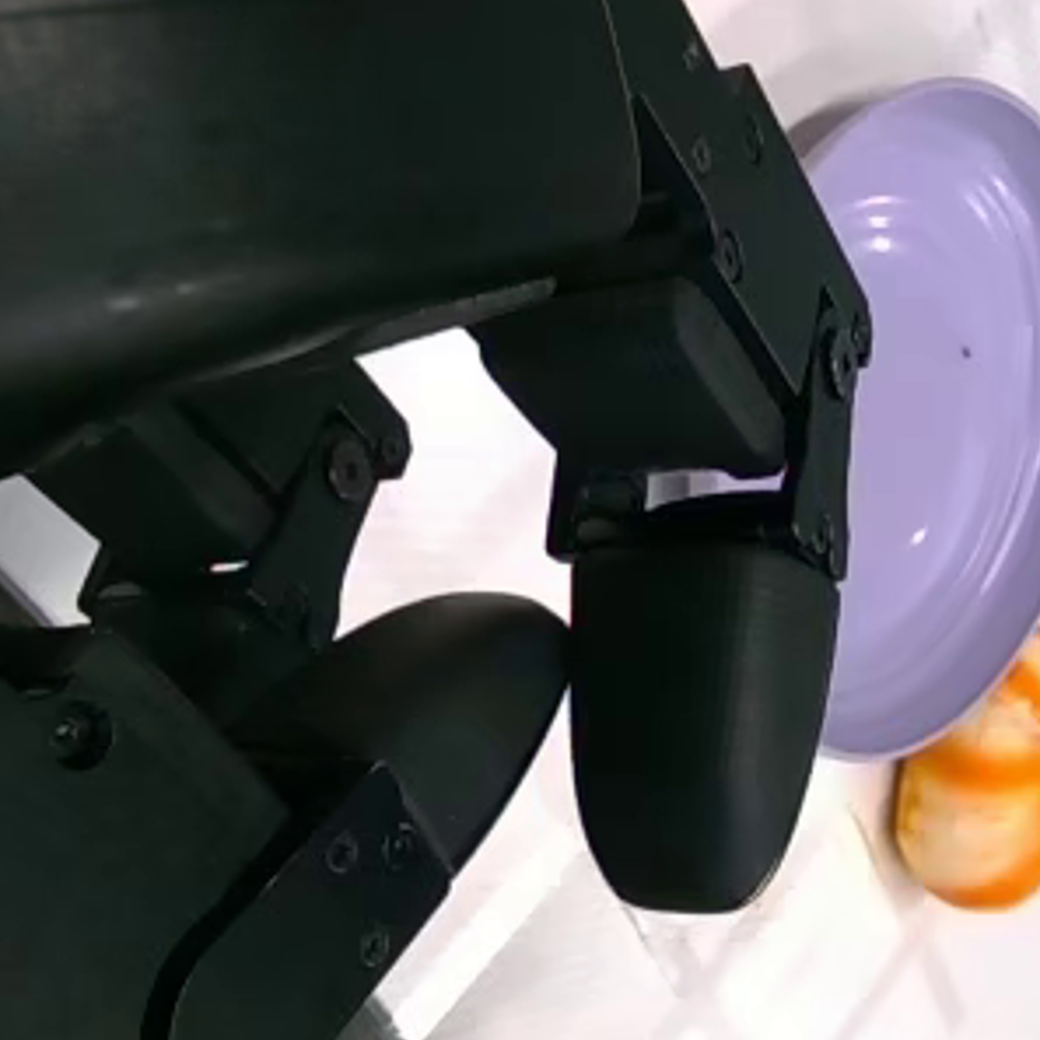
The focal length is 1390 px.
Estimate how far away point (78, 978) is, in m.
0.09
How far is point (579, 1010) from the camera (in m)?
0.39
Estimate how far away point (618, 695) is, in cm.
13.5
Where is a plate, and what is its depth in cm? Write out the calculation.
Position in the image: (950, 194)
Edge pixels: (955, 81), (970, 704)
Apparent span = sqrt((970 - 955)**2 + (704 - 81)**2) = 623 px
Actual span ~ 19.1 cm
Depth = focal length * actual span / apparent span = 1390 * 19.1 / 623 = 42.6 cm
